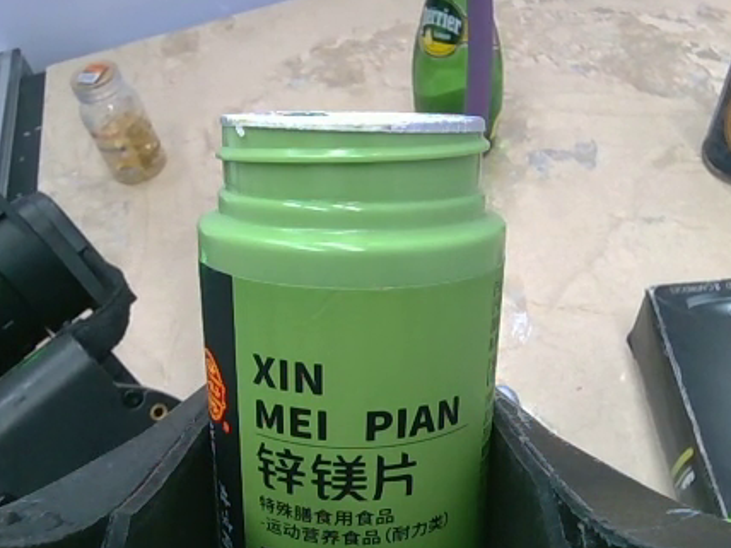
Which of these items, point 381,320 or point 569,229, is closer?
point 381,320

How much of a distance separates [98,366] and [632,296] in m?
0.355

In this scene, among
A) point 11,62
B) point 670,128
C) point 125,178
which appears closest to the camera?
point 670,128

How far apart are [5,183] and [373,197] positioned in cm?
63.4

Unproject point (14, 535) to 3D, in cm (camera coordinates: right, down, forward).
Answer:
(-3.4, 2.5, 6.3)

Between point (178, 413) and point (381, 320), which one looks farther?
point (178, 413)

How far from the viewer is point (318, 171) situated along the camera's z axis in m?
0.088

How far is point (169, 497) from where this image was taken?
9.0 centimetres

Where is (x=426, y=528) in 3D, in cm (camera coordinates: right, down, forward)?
(0.9, 3.8, 9.9)

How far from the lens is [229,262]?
9.2 cm

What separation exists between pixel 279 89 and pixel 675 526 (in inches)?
24.69

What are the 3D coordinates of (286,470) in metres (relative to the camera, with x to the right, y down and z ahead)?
(-0.011, 0.028, 0.095)

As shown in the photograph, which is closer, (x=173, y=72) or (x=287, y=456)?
(x=287, y=456)

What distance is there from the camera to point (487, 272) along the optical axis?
0.317ft

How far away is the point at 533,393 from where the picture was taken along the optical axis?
0.413 metres

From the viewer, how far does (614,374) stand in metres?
0.414

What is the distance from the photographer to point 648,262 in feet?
1.525

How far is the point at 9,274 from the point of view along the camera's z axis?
217 millimetres

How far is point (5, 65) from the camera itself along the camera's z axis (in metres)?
0.741

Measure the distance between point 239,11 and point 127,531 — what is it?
780mm

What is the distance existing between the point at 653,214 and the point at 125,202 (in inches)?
16.70

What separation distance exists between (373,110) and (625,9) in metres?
0.271

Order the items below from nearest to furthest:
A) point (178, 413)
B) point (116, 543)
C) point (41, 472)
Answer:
point (116, 543) < point (178, 413) < point (41, 472)
